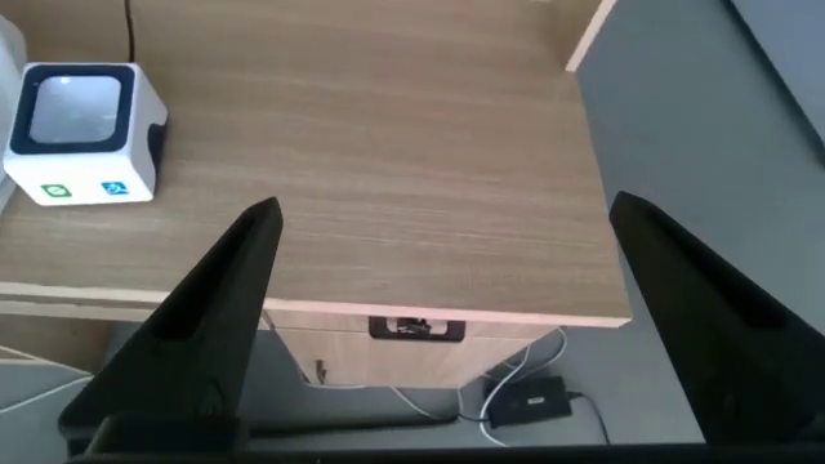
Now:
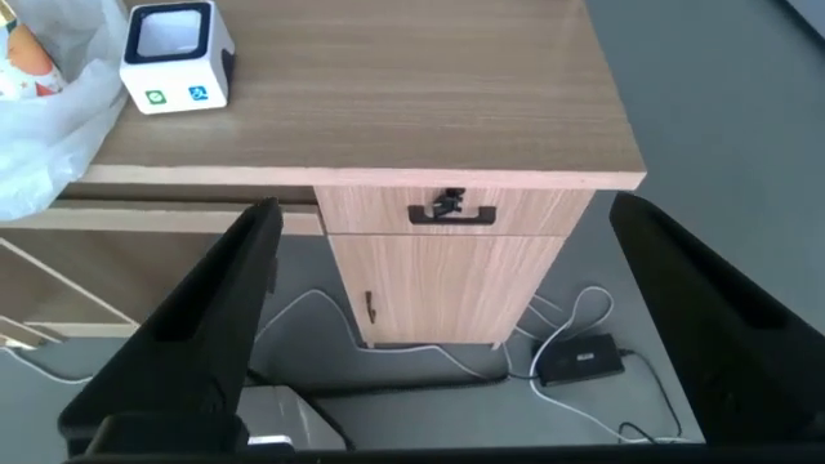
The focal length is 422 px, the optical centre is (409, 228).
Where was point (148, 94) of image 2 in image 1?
[46, 188]
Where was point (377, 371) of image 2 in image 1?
[324, 411]
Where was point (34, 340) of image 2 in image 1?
out of view
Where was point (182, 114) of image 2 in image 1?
[93, 206]
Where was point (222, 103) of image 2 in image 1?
[147, 198]
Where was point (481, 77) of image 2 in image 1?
[462, 175]
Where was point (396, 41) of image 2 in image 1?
[368, 114]
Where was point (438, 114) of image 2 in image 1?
[410, 225]
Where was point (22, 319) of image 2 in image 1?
out of view
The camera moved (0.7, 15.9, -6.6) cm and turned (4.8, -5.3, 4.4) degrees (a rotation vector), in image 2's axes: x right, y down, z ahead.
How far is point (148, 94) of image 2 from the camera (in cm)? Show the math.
Same point in image 1: (46, 188)
Lens distortion: small
Corrected for the turn = (46, 188) rotated by (-4.8, 5.3, -4.4) degrees = (109, 250)
Parallax in y = 250 - 94 = 156 px
Pixels from centre = 250 - 228 = 22 px
Depth = (focal length · move down - pixels from centre · move ahead) / parallax = (422 · 15.9 - 22 · (-6.6)) / 156 = (6709.8 - (-145.2)) / 156 = 6855 / 156 = 43.9 cm
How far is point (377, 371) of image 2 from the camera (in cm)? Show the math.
Same point in image 1: (324, 411)
Lens distortion: small
Corrected for the turn = (324, 411) rotated by (-4.8, 5.3, -4.4) degrees = (377, 457)
Parallax in y = 457 - 371 = 86 px
Pixels from centre = 457 - 228 = 229 px
Depth = (focal length · move down - pixels from centre · move ahead) / parallax = (422 · 15.9 - 229 · (-6.6)) / 86 = (6709.8 - (-1511.4)) / 86 = 8221.2 / 86 = 95.6 cm
